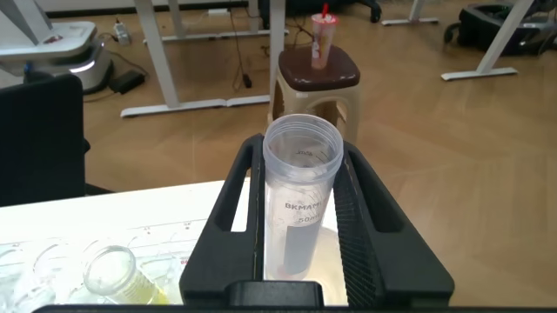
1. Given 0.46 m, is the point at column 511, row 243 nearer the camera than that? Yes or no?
no
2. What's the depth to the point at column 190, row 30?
Depth: 2.40 m.
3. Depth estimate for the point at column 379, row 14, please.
Around 2.48 m.
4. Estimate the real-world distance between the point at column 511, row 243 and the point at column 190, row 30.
Close to 2.55 m.
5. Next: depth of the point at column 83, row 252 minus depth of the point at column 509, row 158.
Close to -1.11 m.
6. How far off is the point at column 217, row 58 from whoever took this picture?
The depth is 2.07 m.
